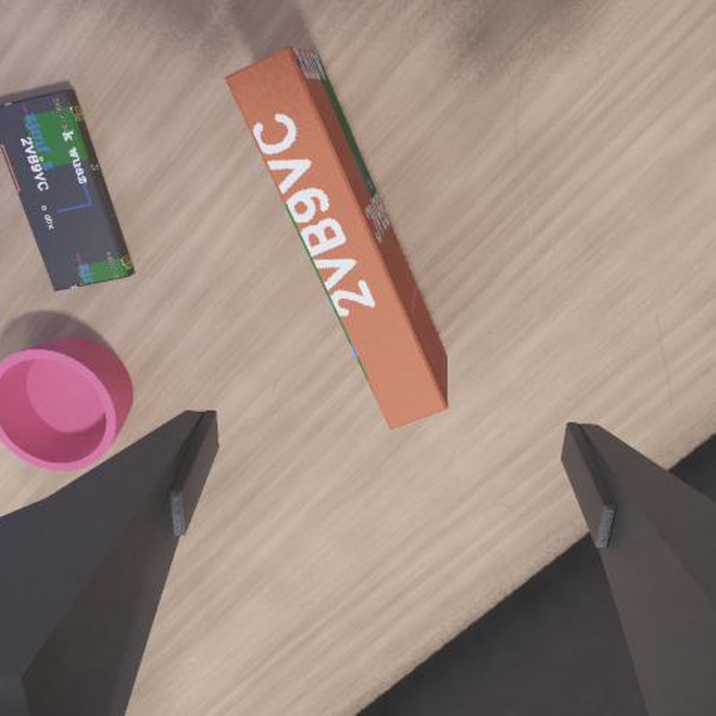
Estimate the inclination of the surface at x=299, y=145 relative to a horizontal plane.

0 degrees

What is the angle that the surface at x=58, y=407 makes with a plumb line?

90 degrees

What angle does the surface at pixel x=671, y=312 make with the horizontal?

0 degrees

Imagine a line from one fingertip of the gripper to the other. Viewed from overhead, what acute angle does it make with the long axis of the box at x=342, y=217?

64 degrees

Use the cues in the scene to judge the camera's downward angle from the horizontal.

69 degrees

